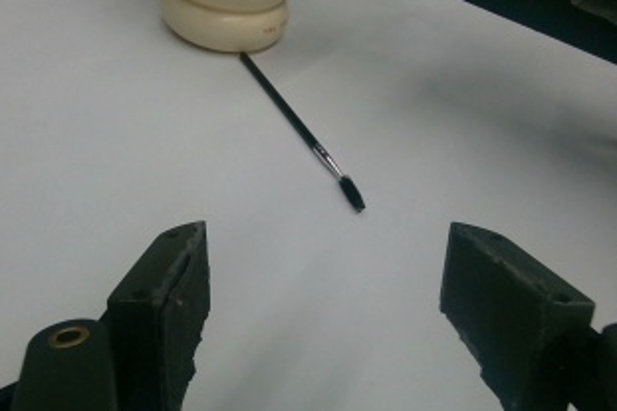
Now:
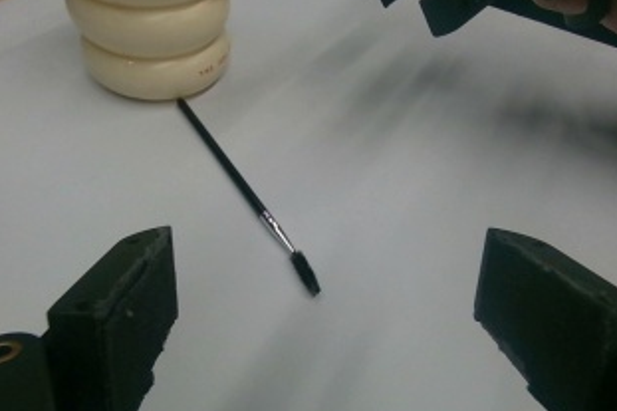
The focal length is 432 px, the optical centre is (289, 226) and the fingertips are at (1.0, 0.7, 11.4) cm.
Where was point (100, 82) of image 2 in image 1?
[171, 31]
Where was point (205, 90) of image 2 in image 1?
[266, 48]
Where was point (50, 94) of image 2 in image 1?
[127, 34]
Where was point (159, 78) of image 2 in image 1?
[228, 30]
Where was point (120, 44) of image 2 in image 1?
out of view
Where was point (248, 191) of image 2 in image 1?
[302, 127]
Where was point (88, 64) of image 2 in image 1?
[163, 9]
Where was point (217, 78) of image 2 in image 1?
[277, 39]
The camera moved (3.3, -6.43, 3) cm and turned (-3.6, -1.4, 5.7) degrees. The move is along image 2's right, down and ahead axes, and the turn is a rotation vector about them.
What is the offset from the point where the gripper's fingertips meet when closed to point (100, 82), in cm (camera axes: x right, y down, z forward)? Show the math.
Same point in image 1: (171, 31)
Lens distortion: small
Without the rotation = (171, 31) rotated by (3.6, 1.4, -5.7) degrees = (158, 12)
Shift in y = 12 − 82 = -70 px
Pixels from centre = 12 − 226 = -214 px
Depth = (focal length × move down − pixels from centre × move ahead) / shift = (432 × (-6.43) − (-214) × 3) / (-70) = (-2777.76 − (-642)) / (-70) = -2135.76 / (-70) = 30.5 cm
Right of the camera ≈ -13.5 cm
Down from the camera ≈ -10.3 cm
Offset = (right, down, depth) − fingertips = (-13.5, -10.3, 30.5) − (1.0, 0.7, 11.4) = (-14.5, -11.0, 19.1) cm
Between the fingers? no
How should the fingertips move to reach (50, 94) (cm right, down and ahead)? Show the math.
Same point in image 1: (127, 34)
Lens distortion: small
Without the rotation = (127, 34) rotated by (3.6, 1.4, -5.7) degrees = (114, 20)
Shift in y = 20 − 94 = -74 px
Pixels from centre = 20 − 226 = -206 px
Depth = (focal length × move down − pixels from centre × move ahead) / shift = (432 × (-6.43) − (-206) × 3) / (-74) = (-2777.76 − (-618)) / (-74) = -2159.76 / (-74) = 29.2 cm
Right of the camera ≈ -16.3 cm
Down from the camera ≈ -9.0 cm
Offset = (right, down, depth) − fingertips = (-16.3, -9.0, 29.2) − (1.0, 0.7, 11.4) = (-17.3, -9.7, 17.8) cm
Between the fingers? no
